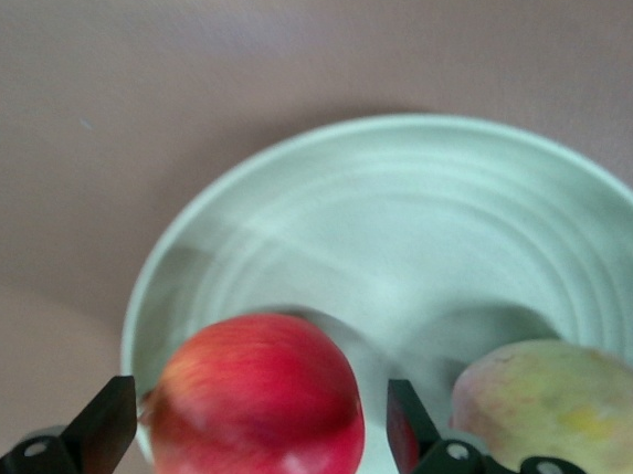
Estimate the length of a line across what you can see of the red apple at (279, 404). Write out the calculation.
Actual span ≈ 7.8 cm
Endpoints: (146, 404), (360, 404)
Span in the image = 360 - 146 = 214 px
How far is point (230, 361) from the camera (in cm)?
14.8
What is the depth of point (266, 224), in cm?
17.8
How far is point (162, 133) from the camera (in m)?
0.177
